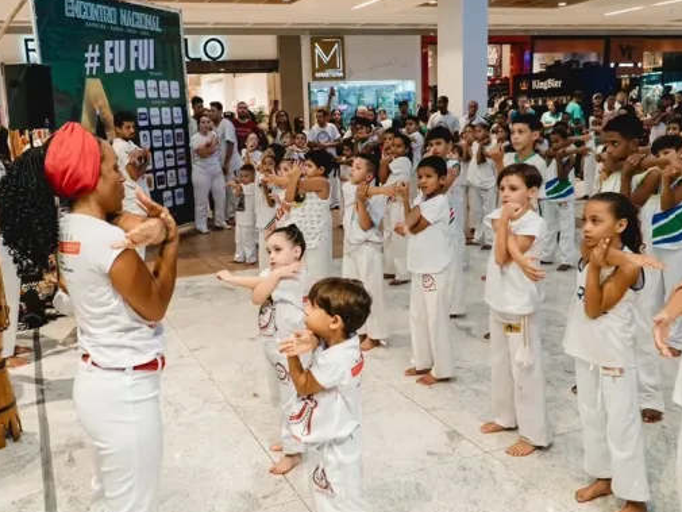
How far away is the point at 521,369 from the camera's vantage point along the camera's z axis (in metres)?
3.17

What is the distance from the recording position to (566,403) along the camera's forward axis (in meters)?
3.76

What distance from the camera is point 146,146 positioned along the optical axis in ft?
27.1

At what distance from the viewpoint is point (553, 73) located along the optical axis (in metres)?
14.9

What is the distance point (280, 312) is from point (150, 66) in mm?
6225

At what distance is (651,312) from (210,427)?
2525 millimetres

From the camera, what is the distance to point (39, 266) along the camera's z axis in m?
2.01

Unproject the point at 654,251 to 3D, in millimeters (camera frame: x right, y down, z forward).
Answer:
(1914, -25, 4346)

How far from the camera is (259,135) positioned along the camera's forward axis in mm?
9436

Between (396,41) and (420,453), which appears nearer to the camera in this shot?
(420,453)

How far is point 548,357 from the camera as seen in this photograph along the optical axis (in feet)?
14.5

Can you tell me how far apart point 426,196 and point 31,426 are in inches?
96.9

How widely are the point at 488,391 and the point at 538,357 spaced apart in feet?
2.78

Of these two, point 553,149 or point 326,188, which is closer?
point 326,188

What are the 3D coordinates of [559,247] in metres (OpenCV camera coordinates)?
(2.11, -0.08, 6.88)

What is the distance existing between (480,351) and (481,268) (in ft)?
7.73

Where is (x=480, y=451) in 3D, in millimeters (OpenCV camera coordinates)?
(639, 900, 3266)

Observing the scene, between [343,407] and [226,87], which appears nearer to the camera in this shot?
[343,407]

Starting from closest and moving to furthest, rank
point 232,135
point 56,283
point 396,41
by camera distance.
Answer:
point 56,283 < point 232,135 < point 396,41

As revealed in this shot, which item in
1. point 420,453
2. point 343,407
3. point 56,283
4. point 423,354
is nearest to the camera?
point 343,407

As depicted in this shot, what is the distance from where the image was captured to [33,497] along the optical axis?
10.0ft

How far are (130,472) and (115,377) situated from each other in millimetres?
274

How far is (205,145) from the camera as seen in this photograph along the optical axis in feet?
29.1
